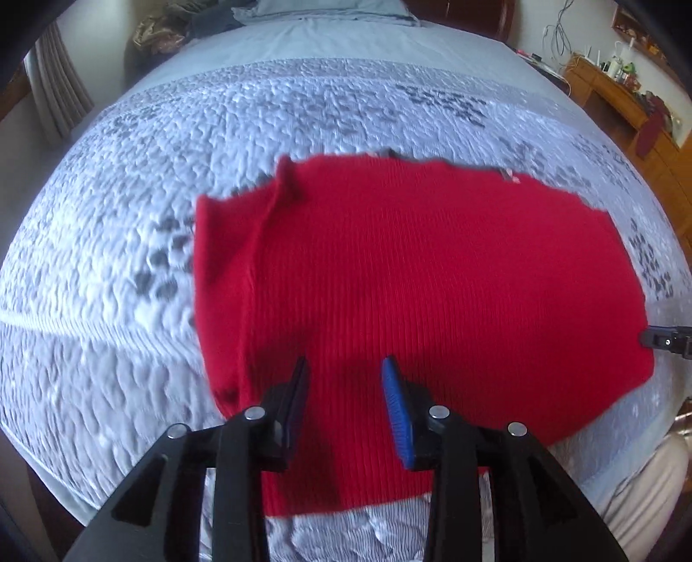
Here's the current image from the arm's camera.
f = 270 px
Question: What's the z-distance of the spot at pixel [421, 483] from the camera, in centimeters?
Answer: 11.2 centimeters

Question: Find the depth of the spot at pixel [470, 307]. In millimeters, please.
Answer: 160 millimeters

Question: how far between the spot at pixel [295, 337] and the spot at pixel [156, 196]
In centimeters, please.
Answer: 22.3 centimeters

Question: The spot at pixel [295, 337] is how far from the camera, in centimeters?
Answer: 14.2 centimeters

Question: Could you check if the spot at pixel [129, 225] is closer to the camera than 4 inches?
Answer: nope

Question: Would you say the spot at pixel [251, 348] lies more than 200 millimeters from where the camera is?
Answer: nope

